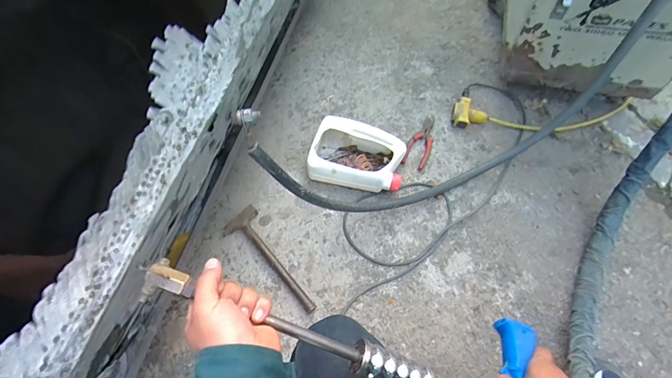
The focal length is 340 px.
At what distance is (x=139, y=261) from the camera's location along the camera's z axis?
1.211 ft

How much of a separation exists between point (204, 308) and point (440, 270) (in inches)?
22.46

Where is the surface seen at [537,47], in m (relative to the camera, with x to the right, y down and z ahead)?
(0.484, -0.340, 0.804)

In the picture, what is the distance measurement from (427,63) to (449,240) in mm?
583

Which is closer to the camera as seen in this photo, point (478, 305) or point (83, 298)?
point (83, 298)

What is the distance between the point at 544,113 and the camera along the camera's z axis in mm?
955

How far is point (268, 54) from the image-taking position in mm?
621

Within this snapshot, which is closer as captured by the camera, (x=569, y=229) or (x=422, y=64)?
(x=569, y=229)

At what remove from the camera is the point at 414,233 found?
0.807m

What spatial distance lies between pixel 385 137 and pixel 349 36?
1.532ft

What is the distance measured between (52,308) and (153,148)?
6.63 inches

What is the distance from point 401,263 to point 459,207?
0.206m

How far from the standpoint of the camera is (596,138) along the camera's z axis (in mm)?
911

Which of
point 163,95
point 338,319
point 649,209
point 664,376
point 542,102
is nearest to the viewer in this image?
point 163,95

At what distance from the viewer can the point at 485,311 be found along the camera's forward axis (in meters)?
0.722

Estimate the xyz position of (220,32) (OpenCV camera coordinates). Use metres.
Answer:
(-0.149, -0.203, 0.442)

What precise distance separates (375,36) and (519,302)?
893 mm

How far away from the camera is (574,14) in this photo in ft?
2.357

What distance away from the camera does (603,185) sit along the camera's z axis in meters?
0.841

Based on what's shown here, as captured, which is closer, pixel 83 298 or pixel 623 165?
pixel 83 298

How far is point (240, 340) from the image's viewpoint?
0.318 metres

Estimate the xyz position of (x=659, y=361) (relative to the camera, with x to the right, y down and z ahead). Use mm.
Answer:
(647, 346, 668)

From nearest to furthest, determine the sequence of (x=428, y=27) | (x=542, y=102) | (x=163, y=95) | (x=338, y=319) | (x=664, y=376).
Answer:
(x=163, y=95) < (x=338, y=319) < (x=664, y=376) < (x=542, y=102) < (x=428, y=27)
